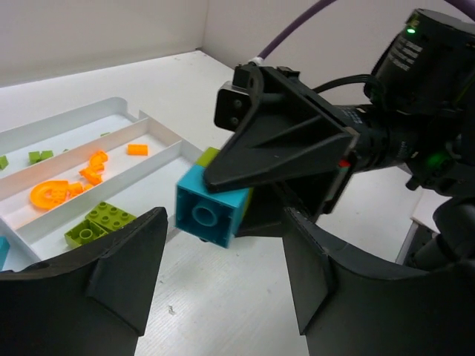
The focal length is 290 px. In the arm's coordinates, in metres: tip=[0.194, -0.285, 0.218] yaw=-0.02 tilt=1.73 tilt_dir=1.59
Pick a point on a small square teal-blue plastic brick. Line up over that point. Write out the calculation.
Small square teal-blue plastic brick: at (210, 216)
Spot straight below the gripper: (227, 213)
Error right in the picture ≈ -0.009 m
Error up in the picture ≈ -0.003 m
Picture right, in the arm's axes = (cos(yaw), sin(yaw)) = (cos(-0.02), sin(-0.02)) = (1.000, -0.020)
Picture up, in the arm's axes = (-sin(yaw), cos(yaw)) = (0.020, 1.000)
Move = error right · picture right + error up · picture up = -0.009 · (1.000, -0.020) + (-0.003) · (0.020, 1.000) = (-0.009, -0.003) m
New position = tip + move = (0.194, -0.285) + (-0.009, -0.003) = (0.185, -0.288) m
Distance to move = √((-0.009)² + (-0.003)²) = 0.009 m
Lined up already (within 0.02 m)? 0.009 < 0.02, so yes
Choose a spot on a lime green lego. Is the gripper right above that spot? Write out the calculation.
Lime green lego: at (106, 215)
Spot straight below the gripper: (227, 213)
Error right in the picture ≈ -0.120 m
Error up in the picture ≈ 0.134 m
Picture right, in the arm's axes = (cos(yaw), sin(yaw)) = (cos(-0.02), sin(-0.02)) = (1.000, -0.020)
Picture up, in the arm's axes = (-sin(yaw), cos(yaw)) = (0.020, 1.000)
Move = error right · picture right + error up · picture up = -0.120 · (1.000, -0.020) + 0.134 · (0.020, 1.000) = (-0.117, 0.136) m
New position = tip + move = (0.194, -0.285) + (-0.117, 0.136) = (0.077, -0.149) m
Distance to move = √((-0.117)² + 0.136²) = 0.179 m
Lined up (within 0.02 m)? 0.179 ≥ 0.02, so no
